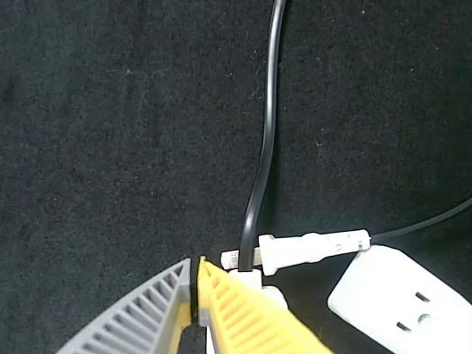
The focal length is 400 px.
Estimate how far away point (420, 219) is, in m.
0.160
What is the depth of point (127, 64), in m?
0.167
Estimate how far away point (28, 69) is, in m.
0.168
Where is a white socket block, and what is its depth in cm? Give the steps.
Location: (386, 294)
Opposite edges: (390, 350), (438, 279)
Size in pixels = sqrt((438 - 390)^2 + (350 - 279)^2) = 86 px
True size: about 2.9 cm
Depth = focal length * true size / size in pixels = 400 * 2.9 / 86 = 13.5 cm
